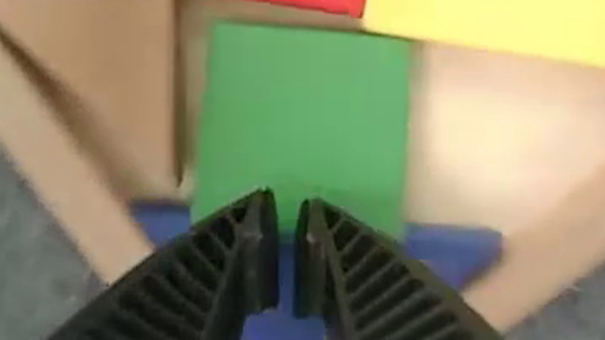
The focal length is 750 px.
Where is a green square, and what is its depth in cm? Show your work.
Location: (307, 106)
Edges: (201, 125), (405, 138)
Apparent size = √((405 - 201)² + (138 - 125)²) = 204 px
True size ≈ 3.6 cm
Distance = focal length · true size / apparent size = 750 · 3.6 / 204 = 13.2 cm
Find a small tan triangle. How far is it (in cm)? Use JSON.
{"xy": [101, 44], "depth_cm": 13.1}
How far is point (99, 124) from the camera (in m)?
0.13
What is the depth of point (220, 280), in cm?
10.5
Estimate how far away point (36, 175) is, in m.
0.13
